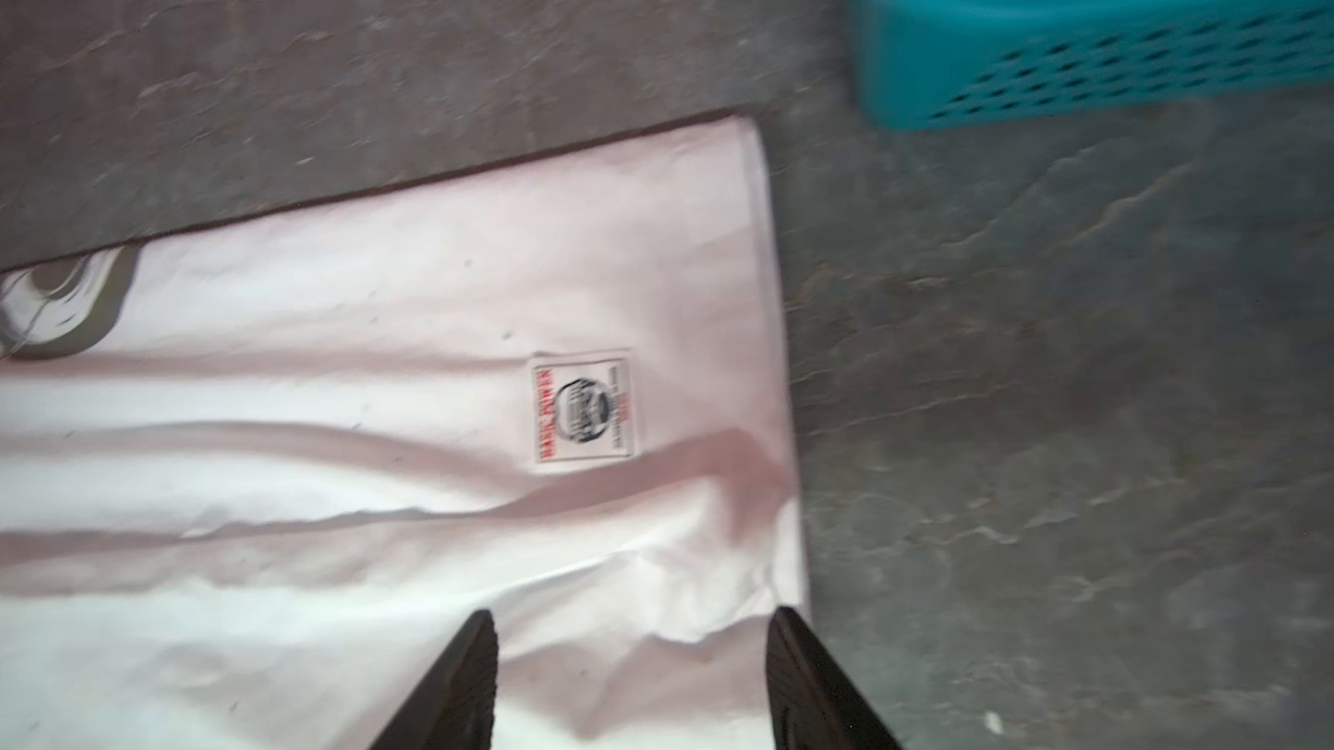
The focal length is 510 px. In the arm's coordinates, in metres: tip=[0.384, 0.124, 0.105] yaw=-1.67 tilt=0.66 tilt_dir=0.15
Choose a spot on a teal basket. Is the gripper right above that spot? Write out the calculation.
Teal basket: at (1213, 6)
Going straight down, the gripper lands at: (665, 552)
Offset right in the picture ≈ 0.106 m
Offset up in the picture ≈ 0.103 m
Picture right, in the arm's axes = (cos(yaw), sin(yaw)) = (cos(-1.67), sin(-1.67)) = (-0.099, -0.995)
Picture up, in the arm's axes = (-sin(yaw), cos(yaw)) = (0.995, -0.099)
Move = offset right × picture right + offset up × picture up = 0.106 × (-0.099, -0.995) + 0.103 × (0.995, -0.099) = (0.092, -0.116) m
Goal = tip + move = (0.384, 0.124) + (0.092, -0.116) = (0.476, 0.008) m
Distance to move = √(0.092² + (-0.116)²) = 0.148 m
Lined up (within 0.02 m)? 0.148 ≥ 0.02, so no
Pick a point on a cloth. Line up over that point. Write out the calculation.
Cloth: at (247, 455)
Going straight down, the gripper lands at: (665, 552)
Offset right in the picture ≈ -0.173 m
Offset up in the picture ≈ 0.031 m
Picture right, in the arm's axes = (cos(yaw), sin(yaw)) = (cos(-1.67), sin(-1.67)) = (-0.099, -0.995)
Picture up, in the arm's axes = (-sin(yaw), cos(yaw)) = (0.995, -0.099)
Move = offset right × picture right + offset up × picture up = -0.173 × (-0.099, -0.995) + 0.031 × (0.995, -0.099) = (0.048, 0.169) m
Goal = tip + move = (0.384, 0.124) + (0.048, 0.169) = (0.432, 0.293) m
Distance to move = √(0.048² + 0.169²) = 0.176 m
Already lined up (within 0.02 m)? 0.176 ≥ 0.02, so no
